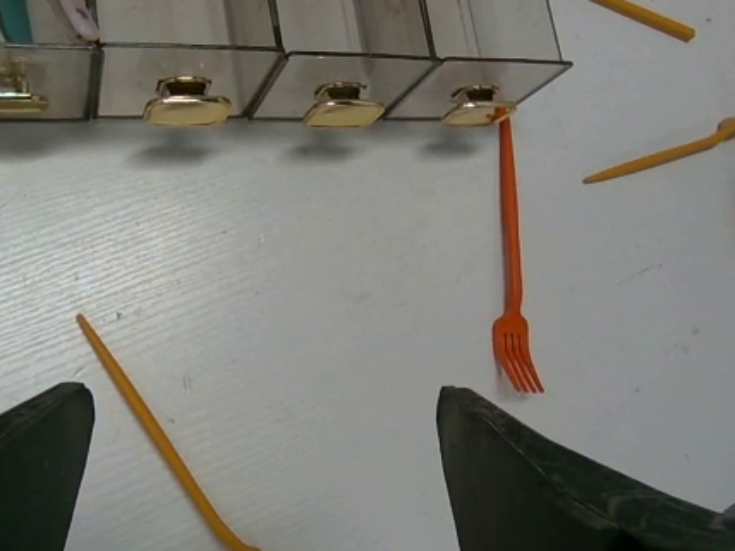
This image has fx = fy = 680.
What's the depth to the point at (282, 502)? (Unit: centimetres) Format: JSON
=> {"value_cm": 31.7}
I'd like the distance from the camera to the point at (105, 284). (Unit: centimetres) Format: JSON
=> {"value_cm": 30.4}
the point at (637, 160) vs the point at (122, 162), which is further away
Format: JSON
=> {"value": "point at (637, 160)"}
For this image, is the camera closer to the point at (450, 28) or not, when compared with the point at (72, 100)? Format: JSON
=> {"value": false}
